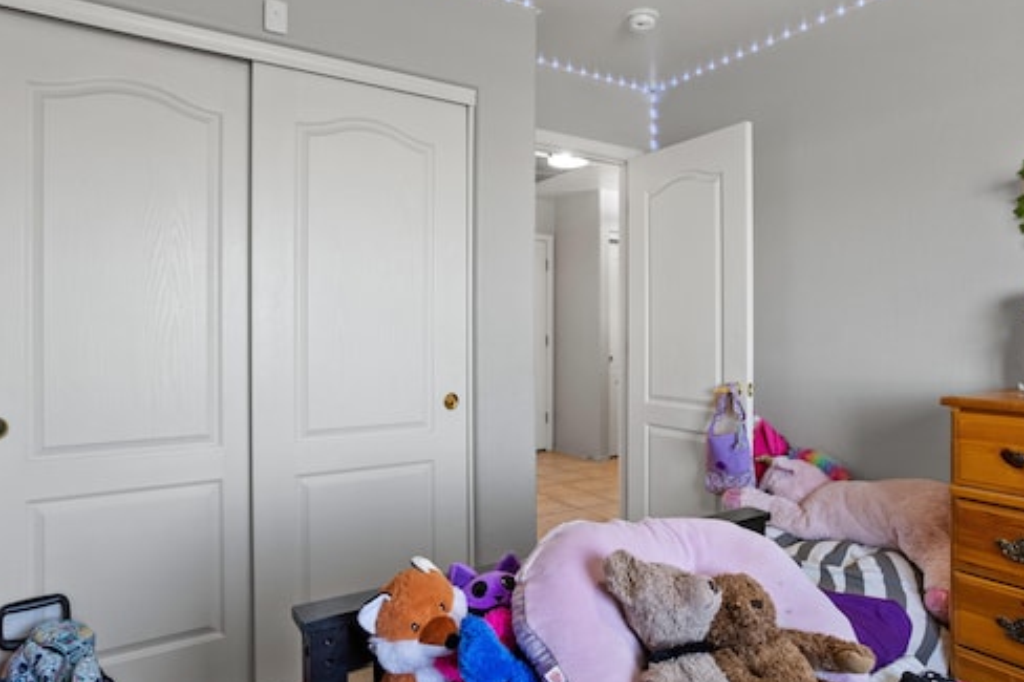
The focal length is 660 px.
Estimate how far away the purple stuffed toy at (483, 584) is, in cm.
123.1
